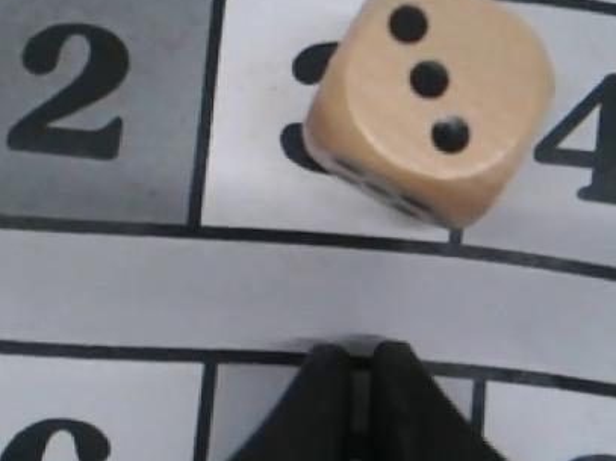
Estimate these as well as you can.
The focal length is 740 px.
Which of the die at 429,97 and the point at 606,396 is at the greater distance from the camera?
The point at 606,396.
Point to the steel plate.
Not in view.
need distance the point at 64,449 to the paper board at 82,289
About 27 mm.
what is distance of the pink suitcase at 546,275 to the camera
No pink suitcase visible.
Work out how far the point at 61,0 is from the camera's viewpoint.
About 132 mm.
